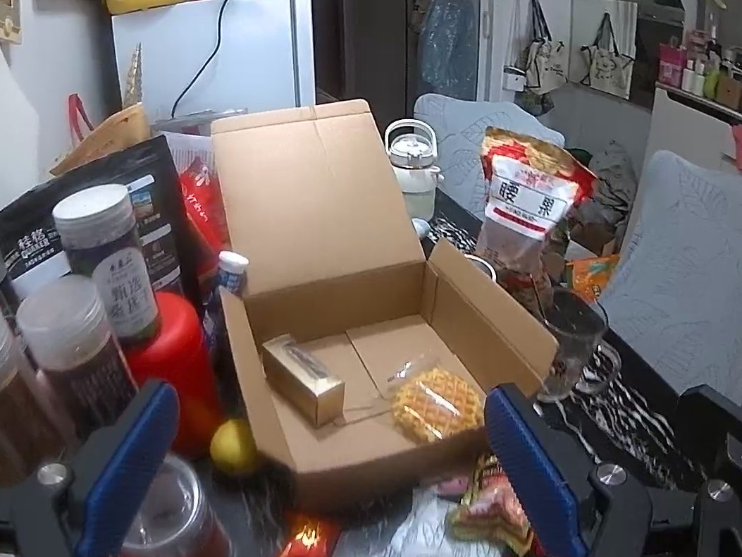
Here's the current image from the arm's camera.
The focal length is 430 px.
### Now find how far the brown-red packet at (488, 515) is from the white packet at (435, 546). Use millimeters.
approx. 47 millimeters

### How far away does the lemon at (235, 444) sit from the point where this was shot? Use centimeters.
approx. 35.6 centimeters

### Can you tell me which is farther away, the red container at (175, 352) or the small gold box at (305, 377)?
the small gold box

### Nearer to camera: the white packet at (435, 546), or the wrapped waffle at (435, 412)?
the white packet

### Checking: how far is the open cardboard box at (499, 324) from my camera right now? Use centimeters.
approx. 41.4 centimeters

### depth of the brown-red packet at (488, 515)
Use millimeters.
approx. 275 millimeters

